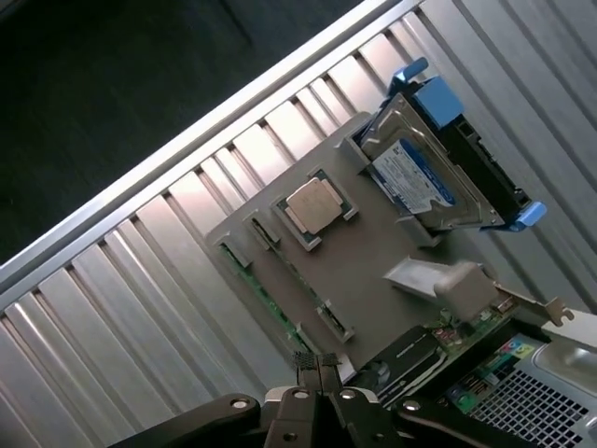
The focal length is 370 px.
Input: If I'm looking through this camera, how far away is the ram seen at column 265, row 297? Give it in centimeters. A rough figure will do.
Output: 34 centimeters.
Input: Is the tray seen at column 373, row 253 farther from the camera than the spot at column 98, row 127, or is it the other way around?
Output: The spot at column 98, row 127.
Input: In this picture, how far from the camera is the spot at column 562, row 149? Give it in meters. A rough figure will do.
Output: 0.38 meters.
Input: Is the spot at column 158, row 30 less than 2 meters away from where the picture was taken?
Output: Yep.
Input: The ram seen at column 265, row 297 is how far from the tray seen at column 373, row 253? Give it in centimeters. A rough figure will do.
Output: 11 centimeters.
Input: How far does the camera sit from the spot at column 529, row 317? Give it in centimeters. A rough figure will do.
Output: 34 centimeters.
